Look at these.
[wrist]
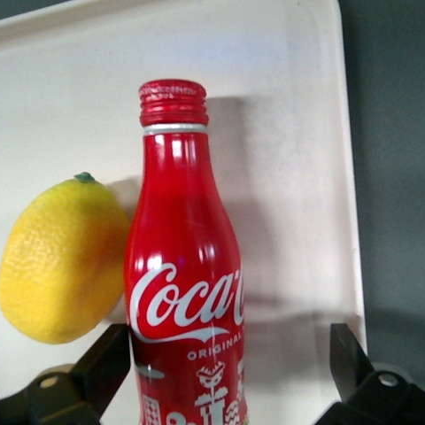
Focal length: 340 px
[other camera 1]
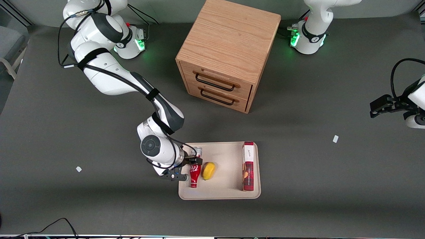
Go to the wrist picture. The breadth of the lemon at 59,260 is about 5.8 cm.
